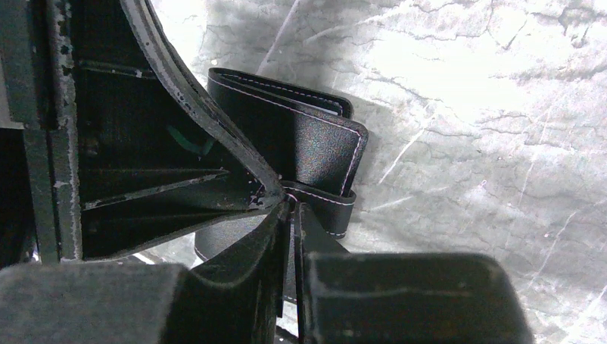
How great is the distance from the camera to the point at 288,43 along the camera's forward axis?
0.480ft

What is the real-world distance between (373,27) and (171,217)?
0.353 ft

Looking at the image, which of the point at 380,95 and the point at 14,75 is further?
the point at 380,95

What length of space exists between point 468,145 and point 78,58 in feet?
0.429

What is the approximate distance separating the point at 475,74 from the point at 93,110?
126mm

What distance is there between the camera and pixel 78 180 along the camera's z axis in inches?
3.16

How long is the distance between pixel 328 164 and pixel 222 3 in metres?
0.091

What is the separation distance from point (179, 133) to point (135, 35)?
3.8cm

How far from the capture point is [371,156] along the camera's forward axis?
149 millimetres

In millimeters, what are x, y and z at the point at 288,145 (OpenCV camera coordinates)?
(-6, -12, 144)

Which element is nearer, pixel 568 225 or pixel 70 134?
pixel 70 134

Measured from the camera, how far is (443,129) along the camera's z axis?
5.24 inches

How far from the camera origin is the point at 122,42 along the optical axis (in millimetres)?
75

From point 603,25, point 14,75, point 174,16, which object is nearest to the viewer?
point 14,75

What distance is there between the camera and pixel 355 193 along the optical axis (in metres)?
0.152

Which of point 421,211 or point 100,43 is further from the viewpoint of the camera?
point 421,211

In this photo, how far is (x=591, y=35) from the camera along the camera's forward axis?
0.106 meters

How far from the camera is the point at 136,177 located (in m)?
0.102

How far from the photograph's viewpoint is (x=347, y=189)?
143mm

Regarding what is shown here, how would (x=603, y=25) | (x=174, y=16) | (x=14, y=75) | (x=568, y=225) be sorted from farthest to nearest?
(x=174, y=16)
(x=568, y=225)
(x=603, y=25)
(x=14, y=75)

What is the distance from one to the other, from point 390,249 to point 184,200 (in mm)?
99

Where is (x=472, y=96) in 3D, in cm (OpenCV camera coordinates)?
(6.5, -2.9, 12.5)

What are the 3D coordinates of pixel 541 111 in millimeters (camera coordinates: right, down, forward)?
(87, -22, 118)
